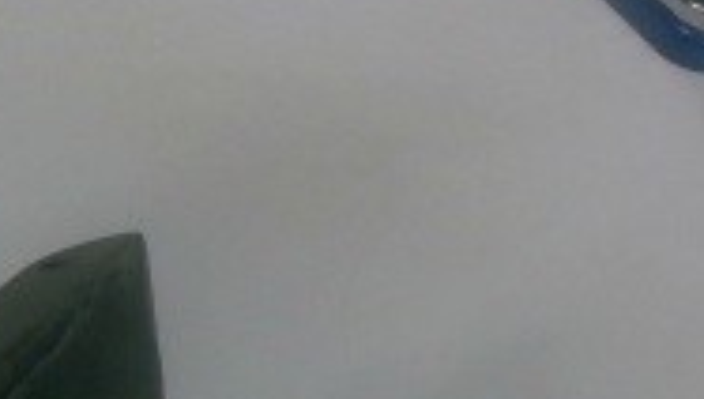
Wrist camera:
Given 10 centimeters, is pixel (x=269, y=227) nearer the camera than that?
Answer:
No
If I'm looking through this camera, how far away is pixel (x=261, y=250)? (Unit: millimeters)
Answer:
~177 millimeters
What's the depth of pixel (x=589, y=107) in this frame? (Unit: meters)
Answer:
~0.213 meters
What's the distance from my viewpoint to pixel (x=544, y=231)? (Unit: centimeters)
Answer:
~18.5 centimeters
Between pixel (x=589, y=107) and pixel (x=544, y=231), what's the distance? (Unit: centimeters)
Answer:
~4.7 centimeters
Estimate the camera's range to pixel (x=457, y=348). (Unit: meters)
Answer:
~0.164 meters
